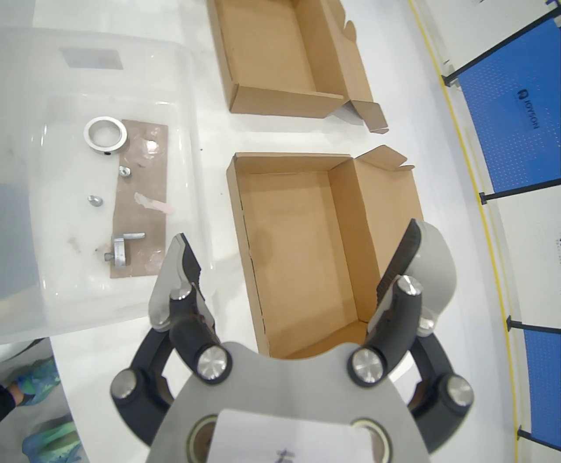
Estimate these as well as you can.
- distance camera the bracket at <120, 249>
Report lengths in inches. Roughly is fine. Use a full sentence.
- The estimated depth of the bracket at <120, 249> from the camera is 9 in.
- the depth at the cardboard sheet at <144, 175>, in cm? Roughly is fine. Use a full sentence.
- In camera coordinates, the cardboard sheet at <144, 175> has a depth of 28 cm.
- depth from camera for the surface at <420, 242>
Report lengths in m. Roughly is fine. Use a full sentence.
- In camera coordinates, the surface at <420, 242> has a depth of 0.09 m.
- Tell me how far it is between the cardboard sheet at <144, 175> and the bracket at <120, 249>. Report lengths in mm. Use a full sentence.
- The segment joining the cardboard sheet at <144, 175> and the bracket at <120, 249> has a length of 107 mm.
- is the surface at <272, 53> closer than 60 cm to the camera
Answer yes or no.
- yes
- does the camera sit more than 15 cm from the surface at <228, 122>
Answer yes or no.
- yes
